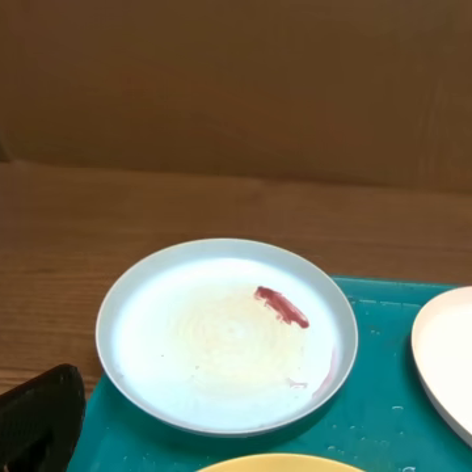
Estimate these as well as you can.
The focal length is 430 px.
Let's figure out how wide the white plate located at (227,323) is.
[a] 9 centimetres
[b] 18 centimetres
Answer: [b]
Camera-to-tray range?
[a] 14 centimetres
[b] 27 centimetres
Answer: [b]
How far is the tray located at (378,430) to the white plate located at (227,323)?
[a] 8 centimetres
[b] 13 centimetres
[c] 23 centimetres
Answer: [b]
